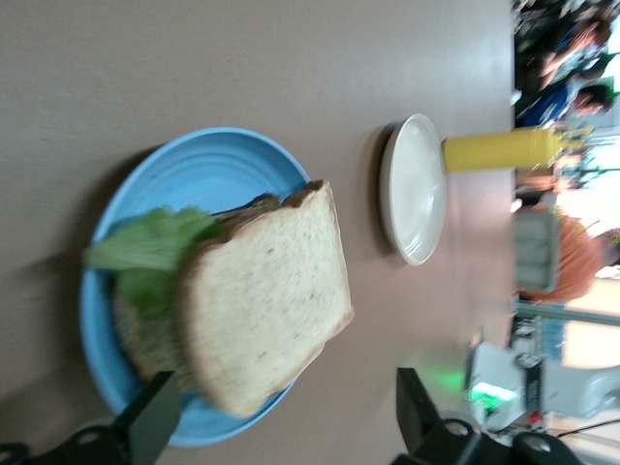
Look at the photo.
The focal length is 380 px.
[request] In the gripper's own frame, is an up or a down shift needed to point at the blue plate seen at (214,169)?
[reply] Up
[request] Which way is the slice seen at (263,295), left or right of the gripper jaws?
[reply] Left
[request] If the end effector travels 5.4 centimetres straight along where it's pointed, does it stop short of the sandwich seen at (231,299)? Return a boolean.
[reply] False
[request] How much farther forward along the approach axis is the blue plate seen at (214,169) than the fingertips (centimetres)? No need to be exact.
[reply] 9 centimetres
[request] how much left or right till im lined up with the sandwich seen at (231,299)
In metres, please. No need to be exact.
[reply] Left 0.03 metres
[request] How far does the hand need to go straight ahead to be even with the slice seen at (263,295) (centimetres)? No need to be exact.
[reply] 5 centimetres
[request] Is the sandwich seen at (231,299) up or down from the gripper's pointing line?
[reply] Up
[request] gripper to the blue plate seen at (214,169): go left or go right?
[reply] Left
